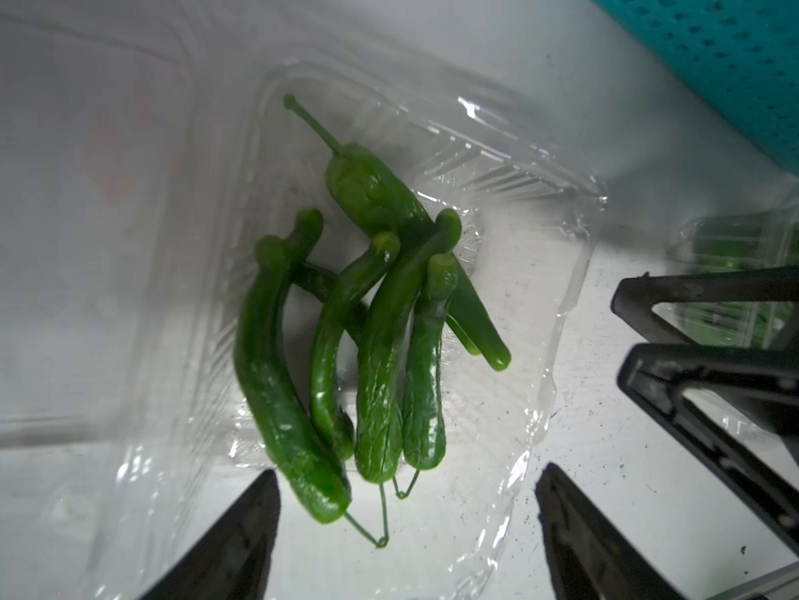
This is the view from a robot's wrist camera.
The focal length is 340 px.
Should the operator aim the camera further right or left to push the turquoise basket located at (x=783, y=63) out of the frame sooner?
Left.

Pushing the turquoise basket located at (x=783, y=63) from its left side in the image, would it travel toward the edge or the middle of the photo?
The edge.

